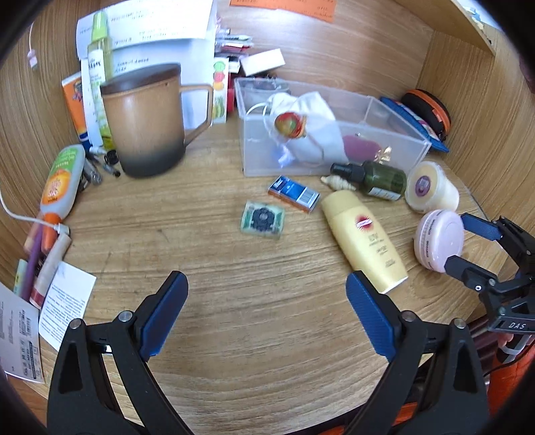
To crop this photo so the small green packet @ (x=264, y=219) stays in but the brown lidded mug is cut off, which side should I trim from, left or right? Left.
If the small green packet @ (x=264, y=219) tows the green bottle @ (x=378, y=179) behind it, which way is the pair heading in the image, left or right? Left.
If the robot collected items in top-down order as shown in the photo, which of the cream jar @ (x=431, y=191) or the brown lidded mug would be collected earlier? The brown lidded mug.
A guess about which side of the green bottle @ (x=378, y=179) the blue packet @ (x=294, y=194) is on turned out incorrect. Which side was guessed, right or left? Right.
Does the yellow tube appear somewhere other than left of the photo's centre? Yes.
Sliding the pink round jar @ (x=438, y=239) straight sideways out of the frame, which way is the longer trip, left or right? Left.
